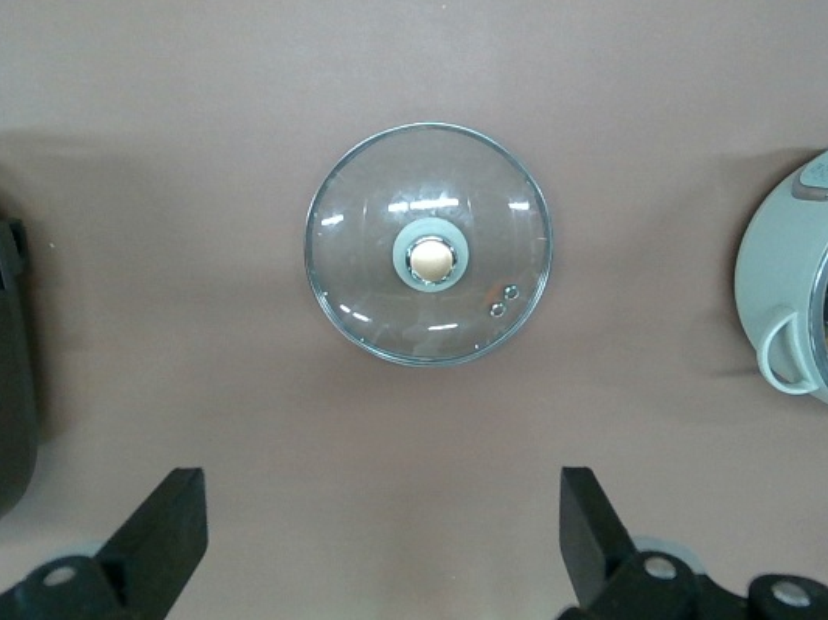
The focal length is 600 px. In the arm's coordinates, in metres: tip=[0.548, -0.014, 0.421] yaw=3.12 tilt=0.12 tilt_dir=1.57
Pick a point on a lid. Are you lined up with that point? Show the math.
Lid: at (431, 247)
Where the gripper would land: (410, 231)
Error right in the image ~ 0.019 m
Error up in the image ~ -0.012 m
Image right, in the arm's axes = (cos(yaw), sin(yaw)) = (cos(3.12), sin(3.12)) = (-1.000, 0.022)
Image up, in the arm's axes = (-sin(yaw), cos(yaw)) = (-0.022, -1.000)
Move = error right * image right + error up * image up = 0.019 * (-1.000, 0.022) + (-0.012) * (-0.022, -1.000) = (-0.019, 0.012) m
Target = tip + move = (0.548, -0.014) + (-0.019, 0.012) = (0.529, -0.002) m
Distance to move = sqrt((-0.019)**2 + 0.012**2) = 0.022 m
Lined up (within 0.02 m)? 0.022 >= 0.02, so no
